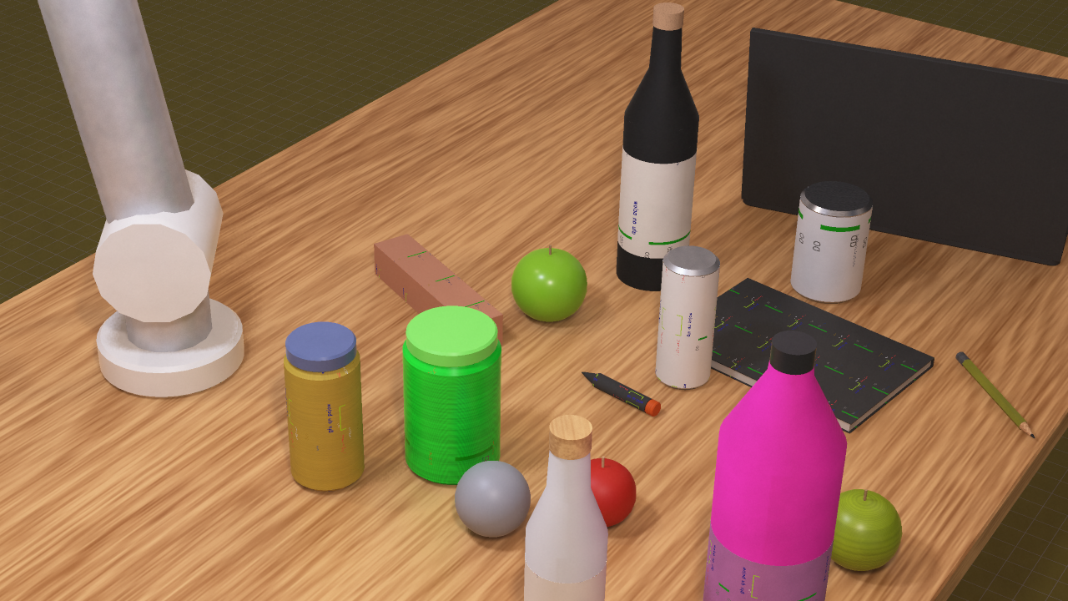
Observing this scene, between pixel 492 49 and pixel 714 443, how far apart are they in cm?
92.5

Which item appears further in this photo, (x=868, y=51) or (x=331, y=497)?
(x=868, y=51)

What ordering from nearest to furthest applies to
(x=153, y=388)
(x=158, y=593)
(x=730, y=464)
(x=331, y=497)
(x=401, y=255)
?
(x=730, y=464), (x=158, y=593), (x=331, y=497), (x=153, y=388), (x=401, y=255)

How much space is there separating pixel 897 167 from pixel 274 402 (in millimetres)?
725

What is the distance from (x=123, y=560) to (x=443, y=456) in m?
0.28

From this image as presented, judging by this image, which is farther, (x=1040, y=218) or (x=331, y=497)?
(x=1040, y=218)

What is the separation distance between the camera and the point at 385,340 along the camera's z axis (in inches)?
66.64

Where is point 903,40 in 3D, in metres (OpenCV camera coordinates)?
(0.517, -0.364, 2.375)

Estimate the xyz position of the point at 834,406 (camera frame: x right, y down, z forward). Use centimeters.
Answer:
(28.2, 10.0, 159.0)

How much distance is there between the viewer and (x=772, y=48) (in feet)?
5.94

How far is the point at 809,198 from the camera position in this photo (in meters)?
1.73

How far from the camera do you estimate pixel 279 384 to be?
1.62 meters

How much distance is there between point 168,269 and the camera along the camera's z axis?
153.6 centimetres

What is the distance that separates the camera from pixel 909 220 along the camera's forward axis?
1.88 m

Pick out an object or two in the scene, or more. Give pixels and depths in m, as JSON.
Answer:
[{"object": "box", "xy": [426, 280], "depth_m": 1.719}, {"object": "laptop", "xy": [911, 142], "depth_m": 1.815}]

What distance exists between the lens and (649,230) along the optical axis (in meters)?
1.75

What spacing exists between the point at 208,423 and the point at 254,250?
320mm

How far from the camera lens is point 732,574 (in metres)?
1.20
